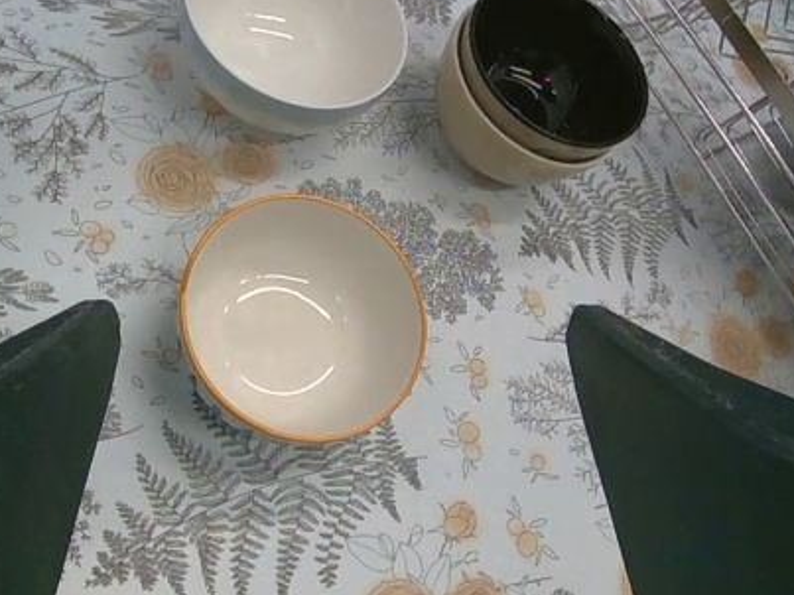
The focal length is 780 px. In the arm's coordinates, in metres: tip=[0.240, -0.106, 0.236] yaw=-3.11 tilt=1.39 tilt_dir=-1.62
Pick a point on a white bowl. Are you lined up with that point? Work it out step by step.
White bowl: at (296, 22)
Where the gripper would land if lowered straight down: (140, 496)
Gap right in the image ≈ 0.046 m
Gap up in the image ≈ 0.251 m
Image right, in the arm's axes = (cos(yaw), sin(yaw)) = (cos(-3.11), sin(-3.11)) = (-1.000, -0.032)
Image up, in the arm's axes = (-sin(yaw), cos(yaw)) = (0.032, -1.000)
Move = gap right × image right + gap up × image up = 0.046 × (-1.000, -0.032) + 0.251 × (0.032, -1.000) = (-0.038, -0.252) m
Goal = tip + move = (0.240, -0.106) + (-0.038, -0.252) = (0.202, -0.358) m
Length of the move = √((-0.038)² + (-0.252)²) = 0.255 m
Lined up (within 0.02 m)? 0.255 ≥ 0.02, so no
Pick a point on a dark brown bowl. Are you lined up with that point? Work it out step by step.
Dark brown bowl: at (554, 73)
Where the gripper would land if lowered straight down: (140, 496)
Gap right in the image ≈ 0.202 m
Gap up in the image ≈ 0.249 m
Image right, in the arm's axes = (cos(yaw), sin(yaw)) = (cos(-3.11), sin(-3.11)) = (-1.000, -0.032)
Image up, in the arm's axes = (-sin(yaw), cos(yaw)) = (0.032, -1.000)
Move = gap right × image right + gap up × image up = 0.202 × (-1.000, -0.032) + 0.249 × (0.032, -1.000) = (-0.194, -0.255) m
Goal = tip + move = (0.240, -0.106) + (-0.194, -0.255) = (0.046, -0.361) m
Length of the move = √((-0.194)² + (-0.255)²) = 0.320 m
Lined up (within 0.02 m)? 0.320 ≥ 0.02, so no
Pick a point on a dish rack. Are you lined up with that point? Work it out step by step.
Dish rack: at (729, 34)
Where the gripper would land if lowered straight down: (140, 496)
Gap right in the image ≈ 0.284 m
Gap up in the image ≈ 0.260 m
Image right, in the arm's axes = (cos(yaw), sin(yaw)) = (cos(-3.11), sin(-3.11)) = (-1.000, -0.032)
Image up, in the arm's axes = (-sin(yaw), cos(yaw)) = (0.032, -1.000)
Move = gap right × image right + gap up × image up = 0.284 × (-1.000, -0.032) + 0.260 × (0.032, -1.000) = (-0.276, -0.269) m
Goal = tip + move = (0.240, -0.106) + (-0.276, -0.269) = (-0.036, -0.375) m
Length of the move = √((-0.276)² + (-0.269)²) = 0.385 m
Lined up (within 0.02 m)? 0.385 ≥ 0.02, so no
